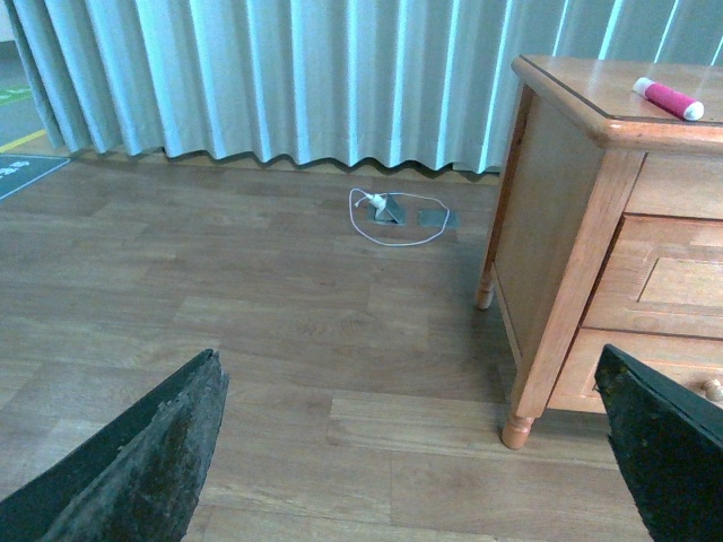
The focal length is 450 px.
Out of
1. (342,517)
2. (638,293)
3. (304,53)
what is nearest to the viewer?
(638,293)

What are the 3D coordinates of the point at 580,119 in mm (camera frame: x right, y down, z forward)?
(216, -157, 442)

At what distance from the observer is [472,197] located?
5.129 feet

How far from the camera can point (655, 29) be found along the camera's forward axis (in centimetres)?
129.3

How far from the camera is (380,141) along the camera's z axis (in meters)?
1.646

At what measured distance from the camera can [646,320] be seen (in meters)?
0.534

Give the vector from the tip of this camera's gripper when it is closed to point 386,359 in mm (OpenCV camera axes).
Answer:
(40, 142, 781)

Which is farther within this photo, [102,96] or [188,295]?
[102,96]

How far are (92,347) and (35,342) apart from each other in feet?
0.384

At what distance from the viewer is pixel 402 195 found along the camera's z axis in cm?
155.0

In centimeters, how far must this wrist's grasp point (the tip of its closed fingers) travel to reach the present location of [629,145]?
40.9

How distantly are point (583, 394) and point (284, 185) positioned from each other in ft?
4.062

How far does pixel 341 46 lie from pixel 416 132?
1.274 feet

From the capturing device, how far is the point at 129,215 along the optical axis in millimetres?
1372

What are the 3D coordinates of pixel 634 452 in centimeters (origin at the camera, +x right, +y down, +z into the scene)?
(5.3, 3.4, 8.6)

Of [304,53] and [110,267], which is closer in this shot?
[110,267]

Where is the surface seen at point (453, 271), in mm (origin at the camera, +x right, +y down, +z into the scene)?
(236, -16, 1153)

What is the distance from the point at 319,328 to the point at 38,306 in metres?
0.625

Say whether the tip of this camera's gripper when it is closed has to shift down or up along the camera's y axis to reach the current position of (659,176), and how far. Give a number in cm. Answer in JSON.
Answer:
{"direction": "up", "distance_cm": 11.6}

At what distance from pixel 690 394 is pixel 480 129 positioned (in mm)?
1644

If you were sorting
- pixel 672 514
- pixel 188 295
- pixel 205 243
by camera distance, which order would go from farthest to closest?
pixel 205 243, pixel 188 295, pixel 672 514

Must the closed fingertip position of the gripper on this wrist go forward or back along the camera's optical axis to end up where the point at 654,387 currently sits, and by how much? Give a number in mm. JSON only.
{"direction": "back", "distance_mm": 20}

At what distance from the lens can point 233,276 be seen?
1.109 metres

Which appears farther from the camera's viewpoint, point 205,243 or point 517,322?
point 205,243

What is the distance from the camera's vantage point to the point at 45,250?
3.886ft

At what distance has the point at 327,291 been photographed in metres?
1.066
